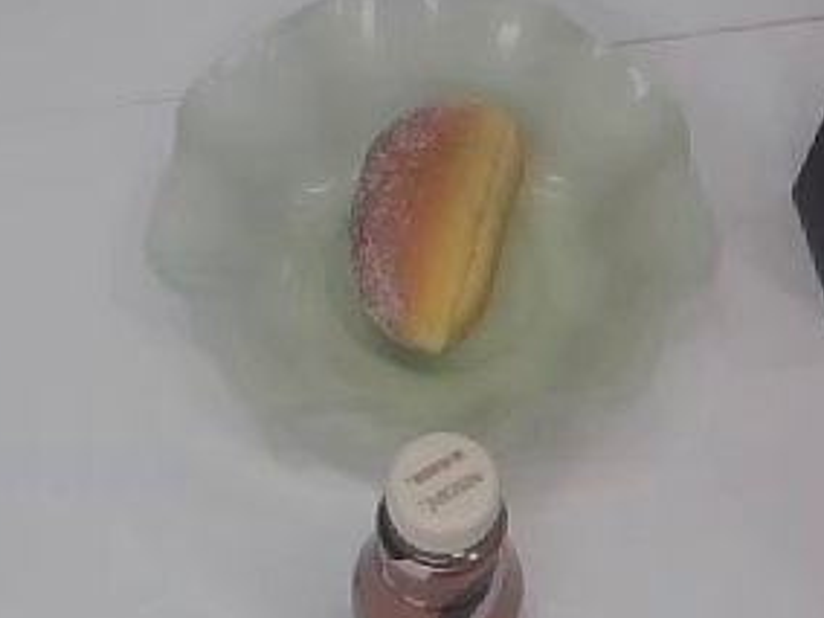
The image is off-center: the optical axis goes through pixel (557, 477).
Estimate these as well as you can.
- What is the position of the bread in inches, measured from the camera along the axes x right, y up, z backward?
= -1.9, 4.4, -21.6
